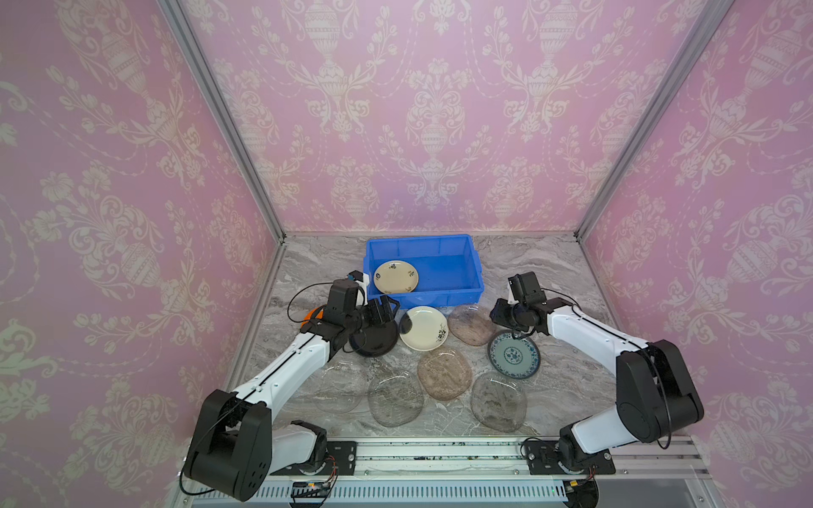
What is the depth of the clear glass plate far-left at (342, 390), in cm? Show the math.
Endpoints: (321, 382), (362, 397)
True size ≈ 12.3 cm
Size in pixels = √((362 - 321)² + (397 - 382)²) = 44 px
Focal length ≈ 310 px
Depth = focal length × true size / size in pixels = 310 × 12.3 / 44 = 86.7 cm
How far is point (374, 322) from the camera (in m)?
0.766
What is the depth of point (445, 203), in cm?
116.1
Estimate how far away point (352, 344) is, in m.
0.928
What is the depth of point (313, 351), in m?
0.564
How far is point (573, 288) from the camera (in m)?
1.074
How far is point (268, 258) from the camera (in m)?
1.216
